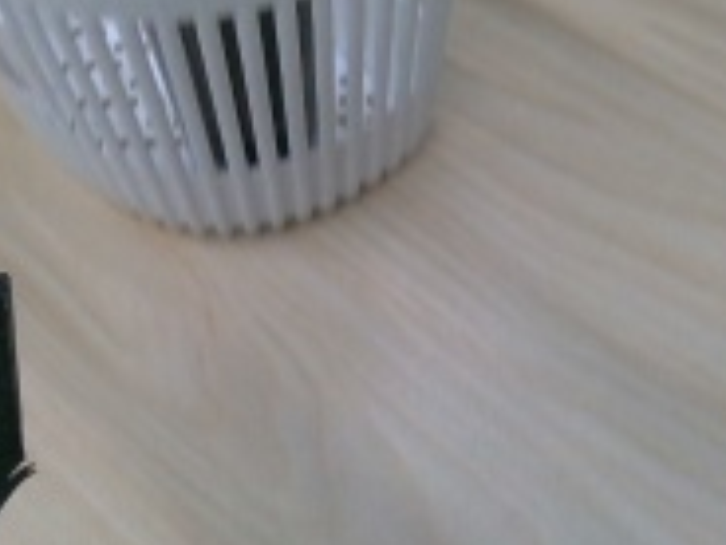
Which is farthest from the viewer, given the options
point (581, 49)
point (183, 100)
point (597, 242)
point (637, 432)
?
point (581, 49)

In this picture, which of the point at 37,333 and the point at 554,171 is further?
the point at 554,171

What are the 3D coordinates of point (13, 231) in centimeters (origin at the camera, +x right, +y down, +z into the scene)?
(-10.3, -1.2, 24.4)

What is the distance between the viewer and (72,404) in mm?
215

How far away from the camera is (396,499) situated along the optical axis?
20.2 cm

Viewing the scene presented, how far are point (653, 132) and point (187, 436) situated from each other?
0.16 meters

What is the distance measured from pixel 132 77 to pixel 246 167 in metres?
0.04

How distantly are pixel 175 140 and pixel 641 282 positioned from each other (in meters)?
0.13

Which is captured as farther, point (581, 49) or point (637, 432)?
point (581, 49)

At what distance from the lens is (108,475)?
0.672 ft

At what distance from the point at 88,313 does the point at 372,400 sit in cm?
8.1

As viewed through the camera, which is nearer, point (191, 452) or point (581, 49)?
point (191, 452)

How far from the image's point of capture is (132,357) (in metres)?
0.22

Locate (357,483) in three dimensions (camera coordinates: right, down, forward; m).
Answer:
(-0.002, 0.050, 0.204)

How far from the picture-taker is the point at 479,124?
263 millimetres

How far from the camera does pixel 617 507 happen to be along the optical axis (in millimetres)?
201

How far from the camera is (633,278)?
23.4 centimetres

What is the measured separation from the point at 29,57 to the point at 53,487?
0.10 metres

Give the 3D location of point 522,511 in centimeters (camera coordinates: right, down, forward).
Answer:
(3.6, 5.4, 20.0)

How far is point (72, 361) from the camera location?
22.1cm

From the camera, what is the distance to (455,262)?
0.24 m

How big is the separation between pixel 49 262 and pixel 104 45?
8.4cm

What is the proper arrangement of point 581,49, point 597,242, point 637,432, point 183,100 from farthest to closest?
point 581,49, point 597,242, point 637,432, point 183,100
